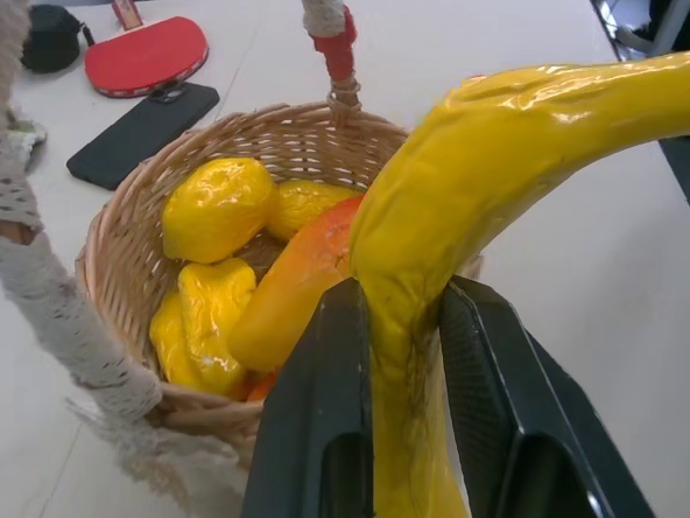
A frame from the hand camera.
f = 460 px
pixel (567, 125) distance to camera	7.7 cm
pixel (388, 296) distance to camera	8.9 cm
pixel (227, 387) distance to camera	22.9 cm
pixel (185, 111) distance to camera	47.1 cm
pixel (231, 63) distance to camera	53.2 cm
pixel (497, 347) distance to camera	6.9 cm
